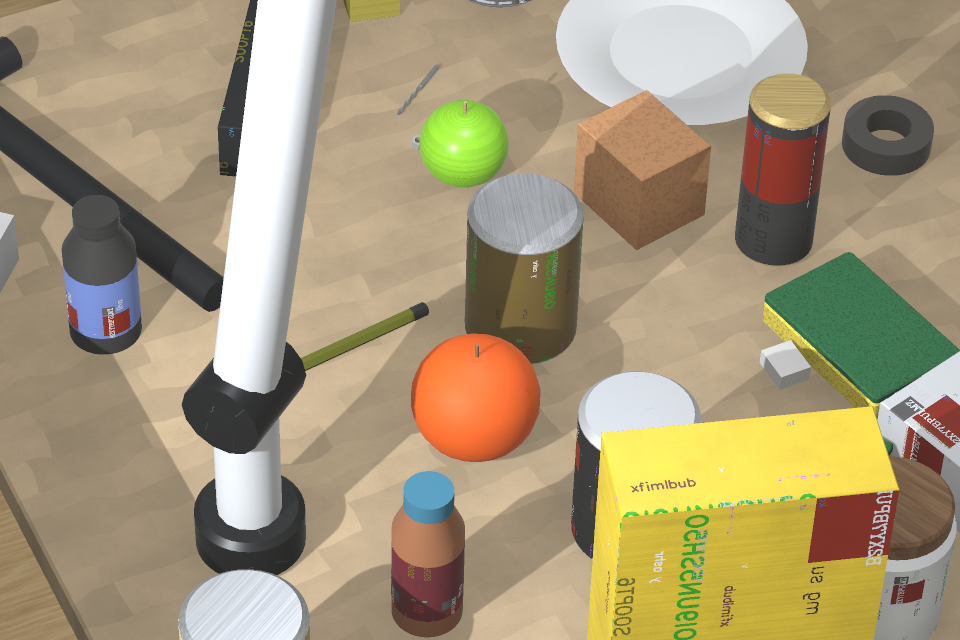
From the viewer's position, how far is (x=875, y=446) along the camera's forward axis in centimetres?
179.4

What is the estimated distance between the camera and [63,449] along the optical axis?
2080 millimetres

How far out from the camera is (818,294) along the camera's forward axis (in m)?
2.156

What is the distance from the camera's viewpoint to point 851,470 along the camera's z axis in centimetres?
178.1

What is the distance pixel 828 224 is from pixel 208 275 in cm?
42.7

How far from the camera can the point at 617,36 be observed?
7.759 ft

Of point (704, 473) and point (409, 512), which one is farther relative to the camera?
point (409, 512)

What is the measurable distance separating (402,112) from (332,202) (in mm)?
102

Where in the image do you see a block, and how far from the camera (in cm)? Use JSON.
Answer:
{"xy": [785, 364], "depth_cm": 212.9}

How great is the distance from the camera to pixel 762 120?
2119mm

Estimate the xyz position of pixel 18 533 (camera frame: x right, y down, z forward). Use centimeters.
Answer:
(-45.8, 21.2, 324.6)

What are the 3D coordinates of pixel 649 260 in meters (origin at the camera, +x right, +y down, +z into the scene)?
(0.115, -0.040, 2.210)

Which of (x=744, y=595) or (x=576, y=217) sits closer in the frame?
(x=744, y=595)

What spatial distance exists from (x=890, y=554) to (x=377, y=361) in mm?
399

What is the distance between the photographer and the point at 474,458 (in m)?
2.051

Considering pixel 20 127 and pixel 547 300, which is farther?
pixel 20 127

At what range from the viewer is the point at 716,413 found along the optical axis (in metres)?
2.113

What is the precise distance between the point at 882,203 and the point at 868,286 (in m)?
0.111
